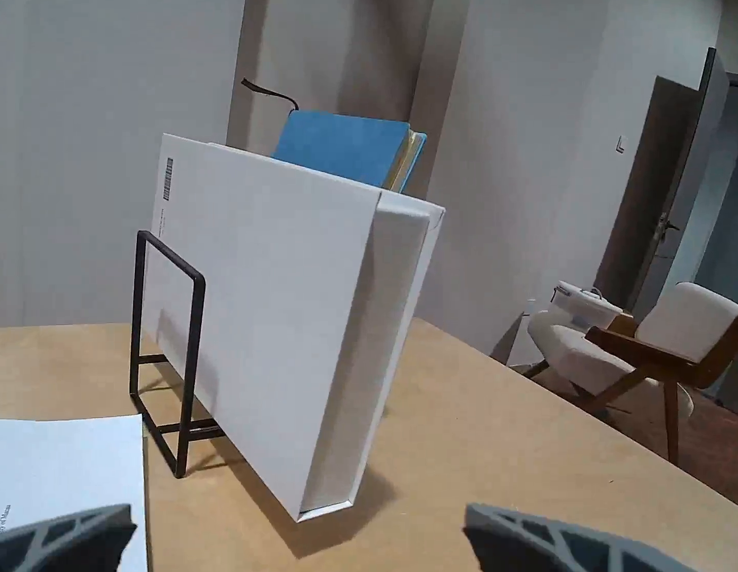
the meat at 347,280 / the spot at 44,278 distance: not in this picture
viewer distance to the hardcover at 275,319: 0.26 metres
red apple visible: no
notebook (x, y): 340,149
